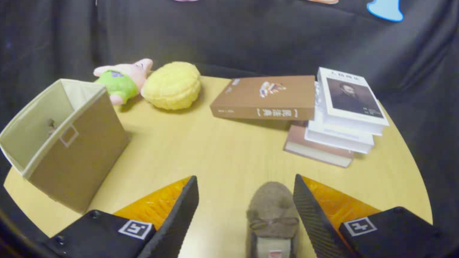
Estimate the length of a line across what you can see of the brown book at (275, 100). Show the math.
Actual span ≈ 26.1 cm
Edge pixels: (214, 100), (315, 100)
Span in the image = 315 - 214 = 101 px
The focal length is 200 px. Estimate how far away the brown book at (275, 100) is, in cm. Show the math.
Distance = focal length * actual span / span in the image = 200 * 26.1 / 101 = 51.7 cm
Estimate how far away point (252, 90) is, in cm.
53.7
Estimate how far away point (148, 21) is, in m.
0.722
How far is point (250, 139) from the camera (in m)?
0.460
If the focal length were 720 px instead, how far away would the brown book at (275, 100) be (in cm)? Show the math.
Distance = focal length * actual span / span in the image = 720 * 26.1 / 101 = 186.1 cm
